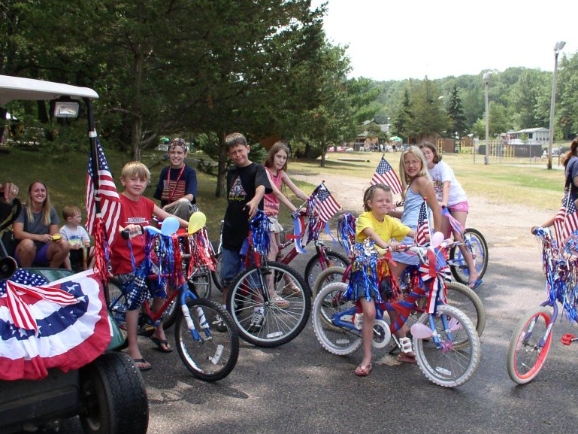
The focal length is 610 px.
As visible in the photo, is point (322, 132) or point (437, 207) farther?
point (322, 132)

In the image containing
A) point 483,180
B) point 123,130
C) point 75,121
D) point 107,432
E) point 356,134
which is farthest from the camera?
point 356,134

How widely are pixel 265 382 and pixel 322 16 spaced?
20576mm

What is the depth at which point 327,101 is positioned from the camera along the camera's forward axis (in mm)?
32464

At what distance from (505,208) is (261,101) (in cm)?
768

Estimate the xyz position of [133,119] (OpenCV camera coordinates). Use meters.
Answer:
(-3.38, -2.12, 13.39)

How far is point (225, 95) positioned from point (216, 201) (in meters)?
4.60

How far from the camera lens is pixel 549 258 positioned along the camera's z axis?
479 cm

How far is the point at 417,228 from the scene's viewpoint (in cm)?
644

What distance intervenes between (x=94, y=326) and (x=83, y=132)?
8.31 meters

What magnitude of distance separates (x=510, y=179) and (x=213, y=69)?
70.6 ft

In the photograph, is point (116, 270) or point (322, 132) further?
point (322, 132)

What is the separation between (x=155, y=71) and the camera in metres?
13.2

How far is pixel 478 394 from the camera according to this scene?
15.5 ft

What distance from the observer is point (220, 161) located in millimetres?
17237

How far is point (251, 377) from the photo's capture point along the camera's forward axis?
201 inches

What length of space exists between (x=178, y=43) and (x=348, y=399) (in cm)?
945

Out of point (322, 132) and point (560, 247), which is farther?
point (322, 132)

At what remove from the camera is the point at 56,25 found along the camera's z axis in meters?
10.9

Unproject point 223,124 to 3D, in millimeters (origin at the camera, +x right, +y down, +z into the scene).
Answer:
(-1536, -2175, 14446)

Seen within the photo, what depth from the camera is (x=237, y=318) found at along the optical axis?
19.9 feet

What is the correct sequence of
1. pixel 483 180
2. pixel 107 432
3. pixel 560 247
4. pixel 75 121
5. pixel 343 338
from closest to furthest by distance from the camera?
pixel 107 432 < pixel 560 247 < pixel 343 338 < pixel 75 121 < pixel 483 180

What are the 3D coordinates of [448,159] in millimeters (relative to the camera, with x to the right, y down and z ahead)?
(16410, -5959, 62547)
